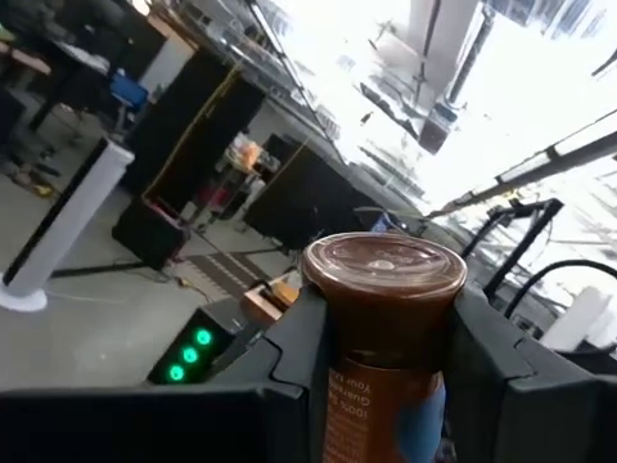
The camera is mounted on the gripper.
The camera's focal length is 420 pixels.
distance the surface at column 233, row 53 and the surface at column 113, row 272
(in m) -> 3.08 metres
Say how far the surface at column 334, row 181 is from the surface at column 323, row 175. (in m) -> 0.17 metres
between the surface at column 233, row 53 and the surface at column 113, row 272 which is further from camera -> the surface at column 233, row 53
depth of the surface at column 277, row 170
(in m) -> 5.48 metres
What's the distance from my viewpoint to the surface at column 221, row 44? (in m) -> 4.91 metres
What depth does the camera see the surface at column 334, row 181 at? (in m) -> 5.37 metres
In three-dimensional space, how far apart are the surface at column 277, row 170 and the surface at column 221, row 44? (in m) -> 1.60 metres
